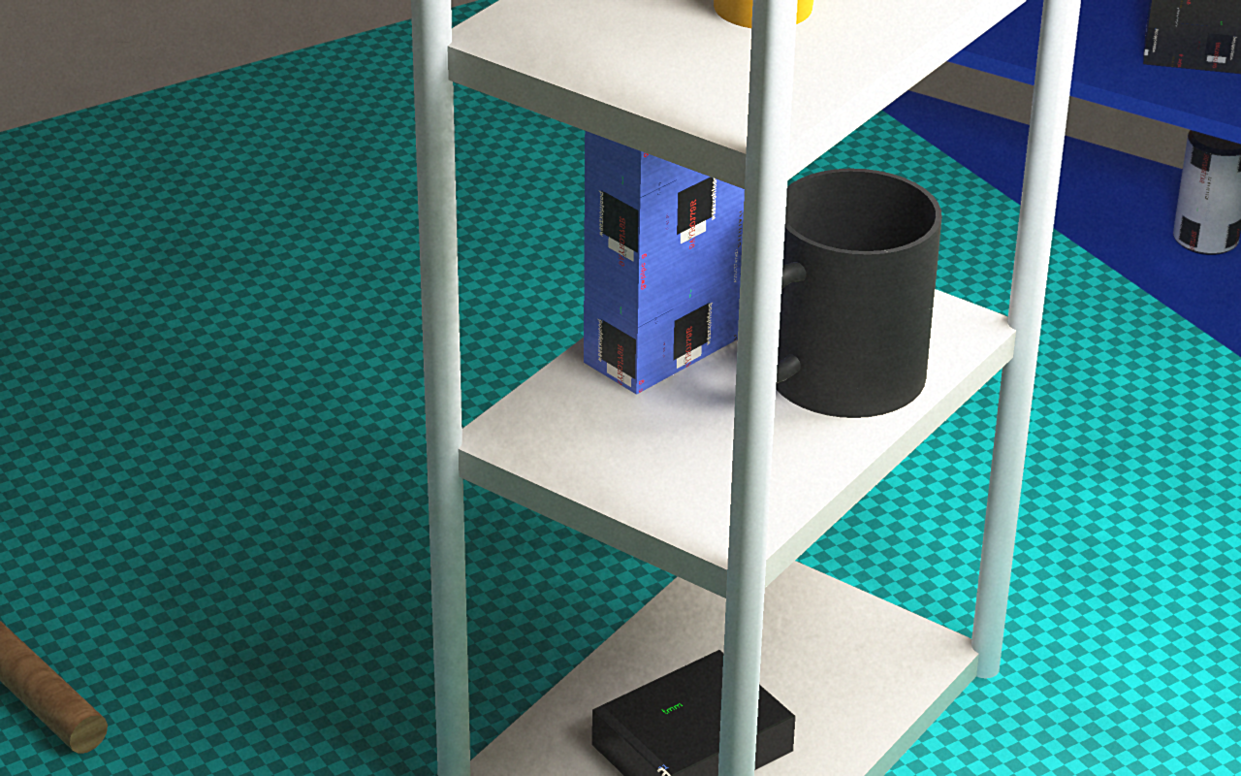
Euclidean distance the mug near (x=856, y=298) to the box near (x=683, y=725)	28 centimetres
d(the point at (x=237, y=603), the point at (x=119, y=125))	60 centimetres
camera-to-box near (x=683, y=725) distance	150 centimetres
